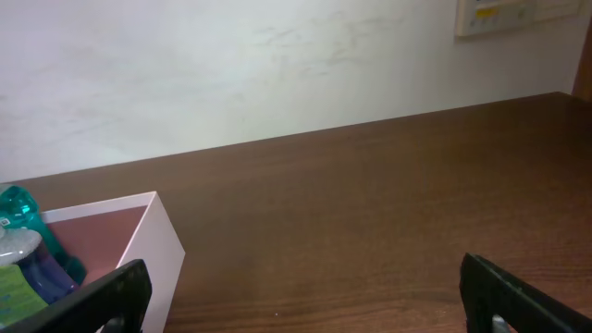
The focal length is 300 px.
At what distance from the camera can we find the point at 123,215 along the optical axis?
32.5cm

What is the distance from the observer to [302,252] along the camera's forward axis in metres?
0.335

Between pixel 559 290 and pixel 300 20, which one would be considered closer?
pixel 559 290

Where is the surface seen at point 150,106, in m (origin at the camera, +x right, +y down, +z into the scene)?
(-0.283, -0.116, 0.591)

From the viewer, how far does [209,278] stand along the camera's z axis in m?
0.323

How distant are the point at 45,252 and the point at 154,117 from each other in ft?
1.206

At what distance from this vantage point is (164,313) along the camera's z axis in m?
0.282

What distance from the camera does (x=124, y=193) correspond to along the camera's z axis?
0.520 metres

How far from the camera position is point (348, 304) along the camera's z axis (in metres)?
0.272

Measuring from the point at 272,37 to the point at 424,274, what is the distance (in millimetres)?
448

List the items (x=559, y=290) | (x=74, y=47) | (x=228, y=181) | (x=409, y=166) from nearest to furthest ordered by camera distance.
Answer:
(x=559, y=290)
(x=409, y=166)
(x=228, y=181)
(x=74, y=47)

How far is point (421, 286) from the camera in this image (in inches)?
10.87

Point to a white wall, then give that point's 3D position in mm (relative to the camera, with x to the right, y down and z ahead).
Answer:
(278, 65), at (-27, -187, 561)

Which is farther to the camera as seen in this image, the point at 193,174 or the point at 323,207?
the point at 193,174

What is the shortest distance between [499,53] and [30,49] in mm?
864

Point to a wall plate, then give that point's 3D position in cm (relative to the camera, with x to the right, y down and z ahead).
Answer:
[509, 14], at (38.7, -27.1, 53.2)

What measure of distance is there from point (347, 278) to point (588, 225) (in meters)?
0.255

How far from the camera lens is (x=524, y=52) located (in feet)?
1.861

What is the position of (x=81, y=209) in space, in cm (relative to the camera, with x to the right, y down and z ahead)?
(-22.7, 4.7, 32.0)
